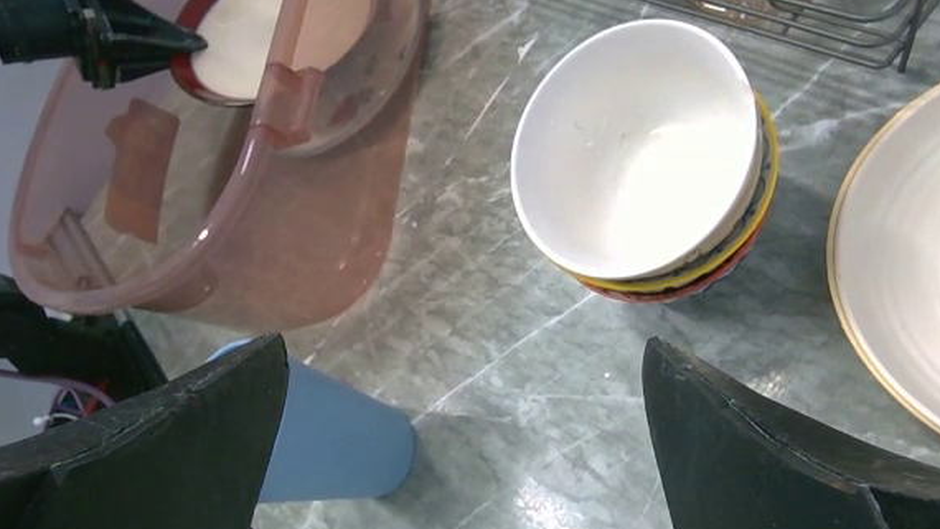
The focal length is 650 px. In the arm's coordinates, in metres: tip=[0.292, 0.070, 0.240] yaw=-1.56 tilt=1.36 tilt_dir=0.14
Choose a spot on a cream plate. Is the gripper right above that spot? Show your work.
Cream plate: at (912, 243)
Where the gripper would land: (712, 478)
Offset right in the image ≈ 0.111 m
Offset up in the image ≈ 0.096 m
Image right, in the arm's axes = (cos(yaw), sin(yaw)) = (cos(-1.56), sin(-1.56)) = (0.011, -1.000)
Image up, in the arm's axes = (-sin(yaw), cos(yaw)) = (1.000, 0.011)
Move = offset right * image right + offset up * image up = 0.111 * (0.011, -1.000) + 0.096 * (1.000, 0.011) = (0.097, -0.110) m
New position = tip + move = (0.292, 0.070) + (0.097, -0.110) = (0.389, -0.040) m
Distance to move = sqrt(0.097^2 + (-0.110)^2) = 0.147 m
Lined up (within 0.02 m)? 0.147 >= 0.02, so no
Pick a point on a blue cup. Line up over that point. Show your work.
Blue cup: at (345, 445)
Where the gripper would land: (712, 478)
Offset right in the image ≈ -0.182 m
Offset up in the image ≈ 0.021 m
Image right, in the arm's axes = (cos(yaw), sin(yaw)) = (cos(-1.56), sin(-1.56)) = (0.011, -1.000)
Image up, in the arm's axes = (-sin(yaw), cos(yaw)) = (1.000, 0.011)
Move = offset right * image right + offset up * image up = -0.182 * (0.011, -1.000) + 0.021 * (1.000, 0.011) = (0.019, 0.182) m
New position = tip + move = (0.292, 0.070) + (0.019, 0.182) = (0.311, 0.252) m
Distance to move = sqrt(0.019^2 + 0.182^2) = 0.183 m
Already lined up (within 0.02 m)? 0.183 >= 0.02, so no
